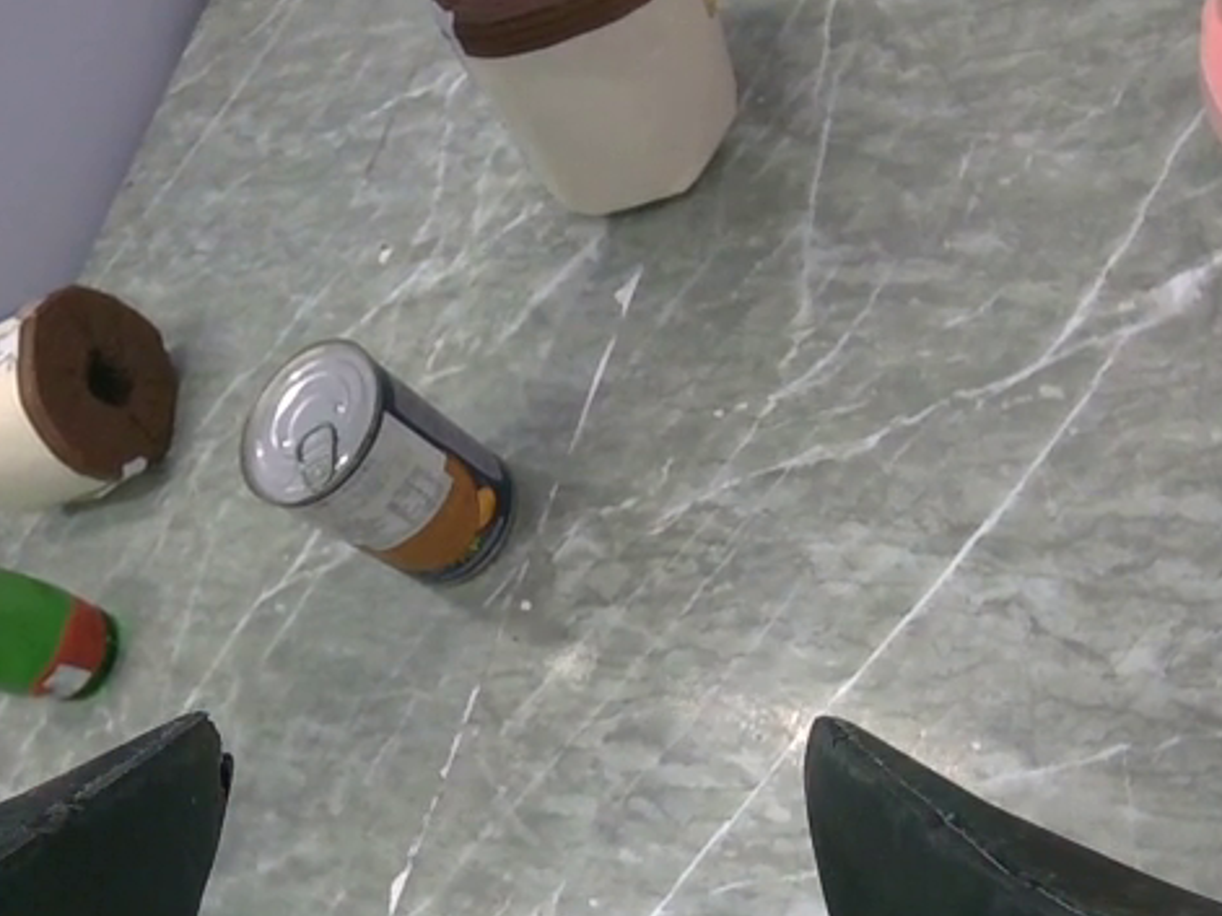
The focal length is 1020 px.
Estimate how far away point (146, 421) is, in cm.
63.4
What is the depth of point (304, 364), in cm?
42.8
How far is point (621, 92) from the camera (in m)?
0.44
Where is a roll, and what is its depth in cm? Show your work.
Position in the image: (45, 406)
Edge pixels: (6, 319), (93, 493)
Size in pixels = √((93 − 6)² + (493 − 319)²) = 195 px
Actual size ≈ 10.9 cm
Depth = focal length × actual size / size in pixels = 1020 × 10.9 / 195 = 57.0 cm
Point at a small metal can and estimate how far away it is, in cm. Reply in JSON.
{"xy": [346, 450], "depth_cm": 40.2}
